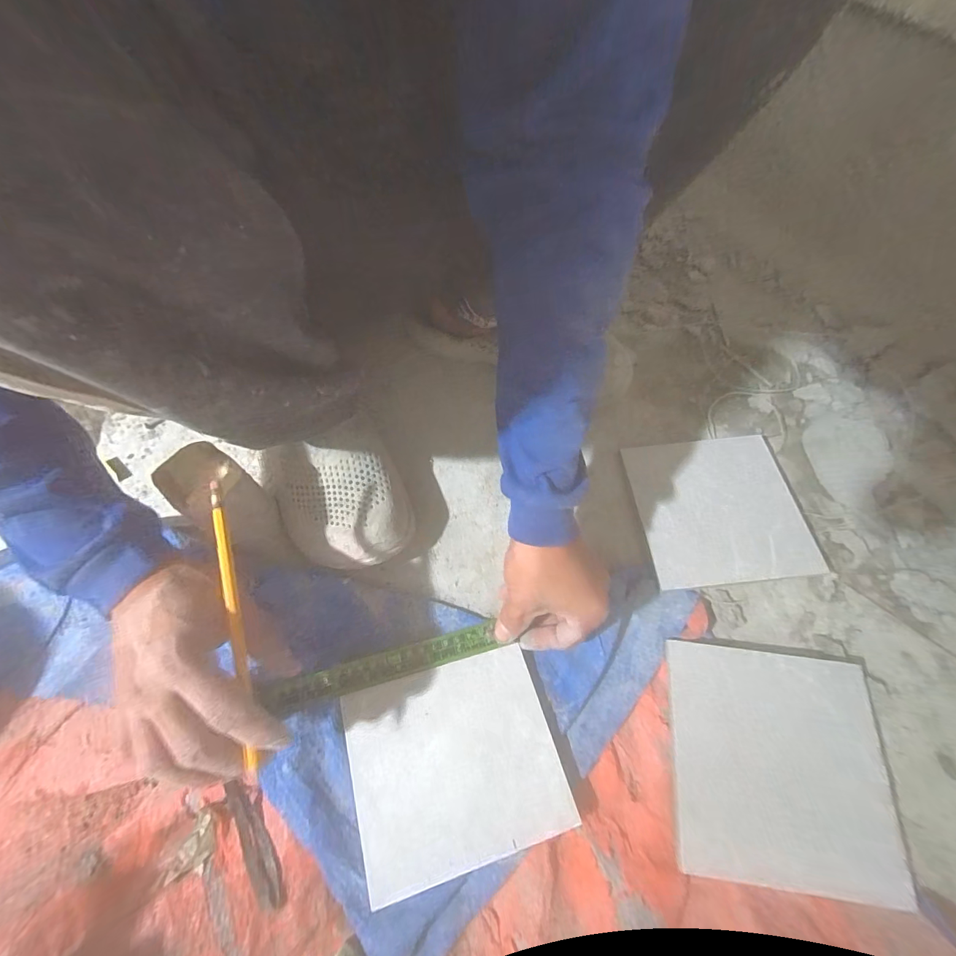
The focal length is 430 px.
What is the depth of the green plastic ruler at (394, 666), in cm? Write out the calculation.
Endpoints: (262, 702), (494, 636)
True span ≈ 19.5 cm
Span in pixels = √((494 - 262)² + (702 - 636)²) = 241 px
Depth = focal length · true span / span in pixels = 430 · 19.5 / 241 = 34.8 cm
